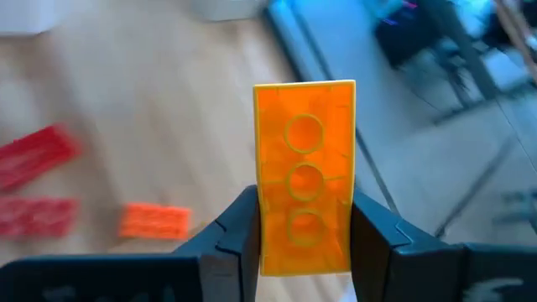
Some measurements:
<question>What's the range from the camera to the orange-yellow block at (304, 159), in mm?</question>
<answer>87 mm</answer>
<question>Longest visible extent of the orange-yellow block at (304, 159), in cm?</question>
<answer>6.3 cm</answer>
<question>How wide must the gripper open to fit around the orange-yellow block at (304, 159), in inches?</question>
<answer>1.2 in</answer>
